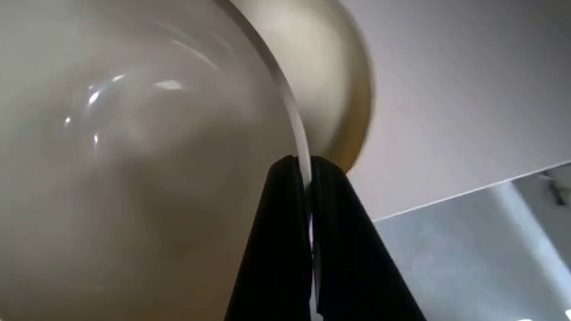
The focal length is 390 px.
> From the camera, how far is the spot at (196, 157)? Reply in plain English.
18.2 centimetres from the camera.
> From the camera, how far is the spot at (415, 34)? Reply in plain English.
About 21.6 centimetres from the camera.
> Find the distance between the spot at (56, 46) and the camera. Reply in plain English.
15.7 centimetres or so.
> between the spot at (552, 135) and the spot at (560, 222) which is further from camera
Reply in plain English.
It's the spot at (560, 222).
